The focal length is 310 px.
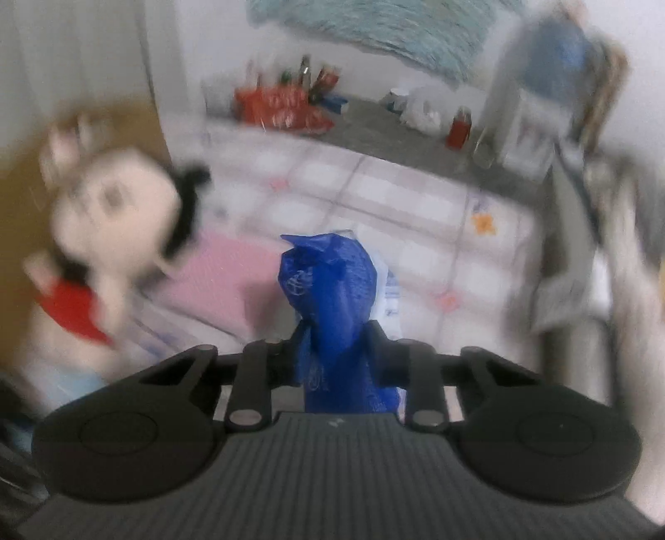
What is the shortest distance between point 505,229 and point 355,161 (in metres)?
0.208

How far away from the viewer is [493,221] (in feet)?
1.120

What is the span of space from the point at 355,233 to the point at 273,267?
0.091 metres

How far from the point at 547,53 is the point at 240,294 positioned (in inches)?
57.62

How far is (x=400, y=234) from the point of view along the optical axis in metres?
0.322

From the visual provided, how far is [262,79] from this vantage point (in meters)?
1.455

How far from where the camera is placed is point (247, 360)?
9.0 cm

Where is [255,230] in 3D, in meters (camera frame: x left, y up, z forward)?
(0.080, 0.034, 0.314)

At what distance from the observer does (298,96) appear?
1.377 meters

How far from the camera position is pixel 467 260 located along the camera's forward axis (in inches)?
12.14

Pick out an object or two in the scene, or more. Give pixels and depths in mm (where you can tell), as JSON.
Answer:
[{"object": "cluttered floor", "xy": [374, 124]}, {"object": "blue soft pack", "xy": [332, 299], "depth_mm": 134}]

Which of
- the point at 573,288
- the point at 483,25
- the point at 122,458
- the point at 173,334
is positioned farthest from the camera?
the point at 483,25

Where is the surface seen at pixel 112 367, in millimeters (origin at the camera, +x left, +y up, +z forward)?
(198, -94, 215)

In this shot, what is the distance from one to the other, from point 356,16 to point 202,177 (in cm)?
135.0

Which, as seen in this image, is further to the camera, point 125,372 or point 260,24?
point 260,24

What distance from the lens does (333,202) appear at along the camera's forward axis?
0.342 metres

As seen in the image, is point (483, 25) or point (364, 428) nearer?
point (364, 428)

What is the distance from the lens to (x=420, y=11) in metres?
1.010
